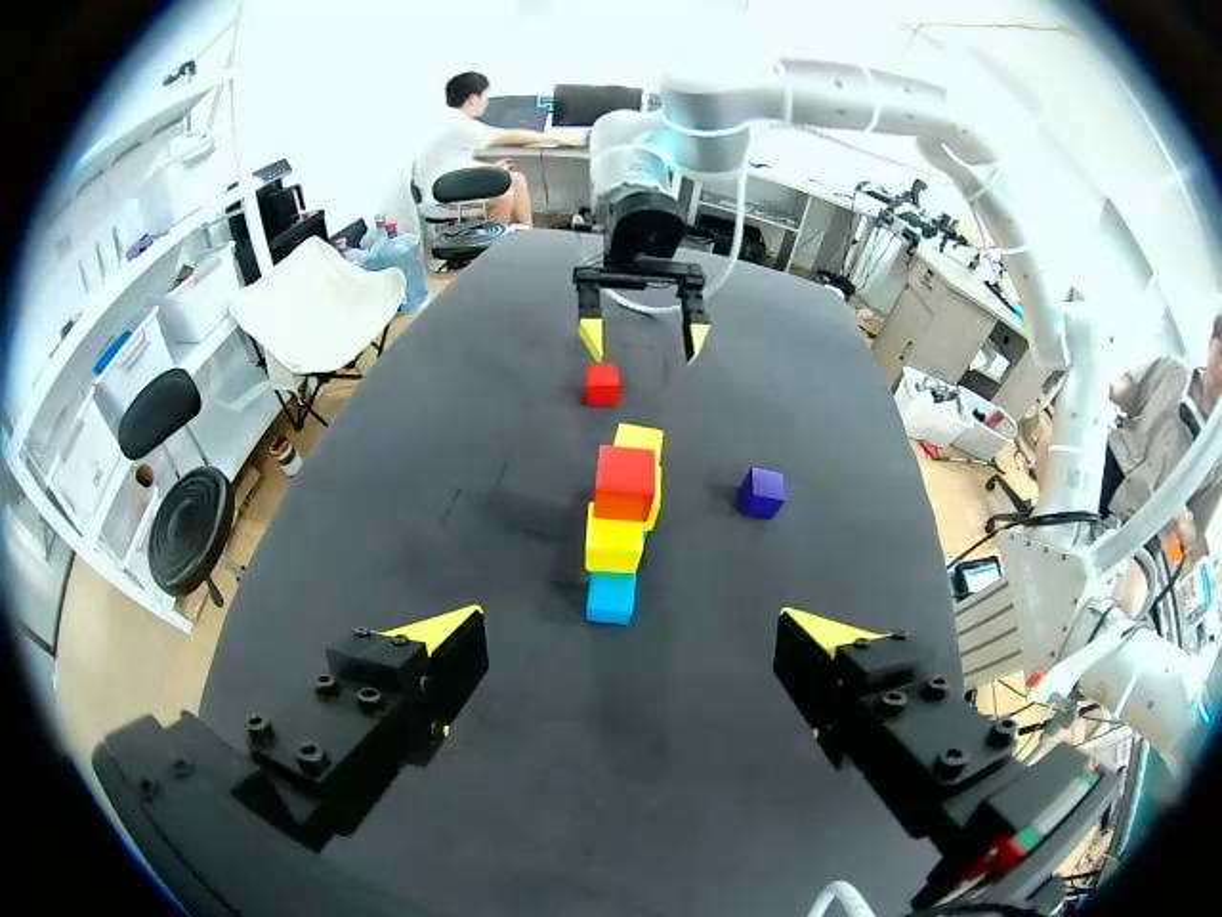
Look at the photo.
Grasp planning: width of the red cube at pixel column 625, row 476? 3.0 cm.
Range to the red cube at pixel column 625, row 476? 20.9 cm.
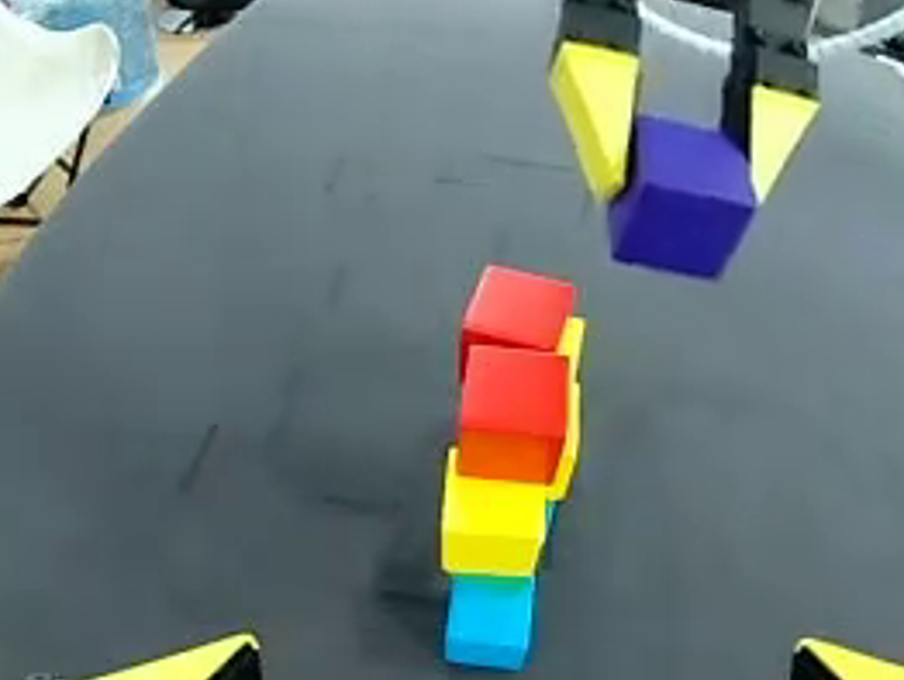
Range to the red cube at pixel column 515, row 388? 21.2 cm.
